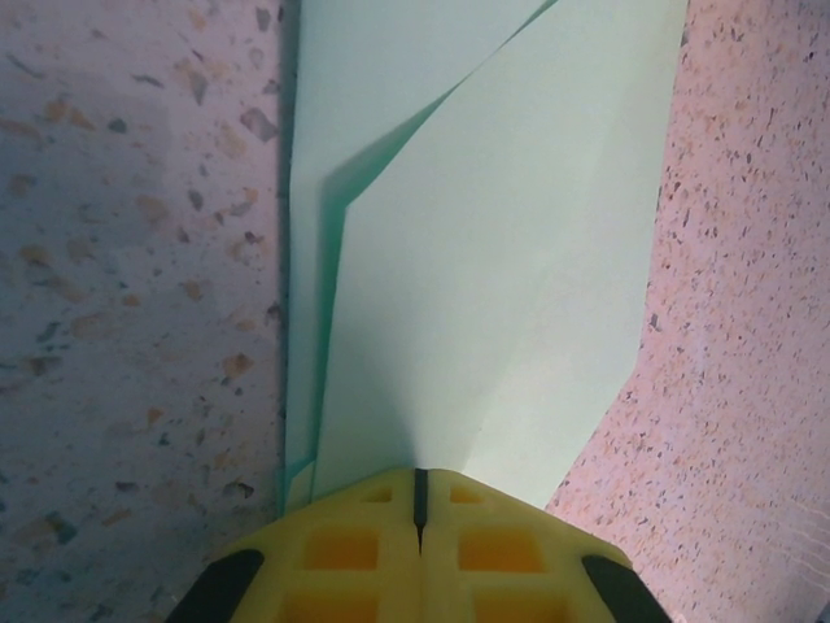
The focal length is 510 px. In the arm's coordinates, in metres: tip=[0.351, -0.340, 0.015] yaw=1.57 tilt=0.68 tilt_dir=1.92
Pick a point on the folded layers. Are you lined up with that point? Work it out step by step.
Folded layers: at (492, 260)
Going straight down, the gripper lands at: (410, 487)
Offset right in the image: about 0.020 m
Offset up in the image: about 0.041 m
Image right, in the arm's axes = (cos(yaw), sin(yaw)) = (cos(1.57), sin(1.57)) = (0.001, 1.000)
Image up, in the arm's axes = (-sin(yaw), cos(yaw)) = (-1.000, 0.001)
Move = offset right * image right + offset up * image up = 0.020 * (0.001, 1.000) + 0.041 * (-1.000, 0.001) = (-0.041, 0.020) m
New position = tip + move = (0.351, -0.340) + (-0.041, 0.020) = (0.310, -0.320) m
Distance to move = sqrt((-0.041)^2 + 0.020^2) = 0.046 m
Lined up (within 0.02 m)? 0.046 >= 0.02, so no
